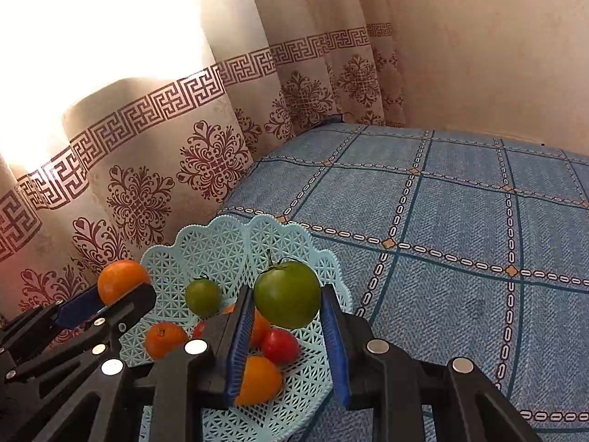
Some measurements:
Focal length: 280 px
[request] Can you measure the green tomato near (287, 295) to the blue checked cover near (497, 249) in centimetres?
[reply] 23.1
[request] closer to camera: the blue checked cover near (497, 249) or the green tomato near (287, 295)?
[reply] green tomato
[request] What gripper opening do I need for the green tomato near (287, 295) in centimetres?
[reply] 2.7
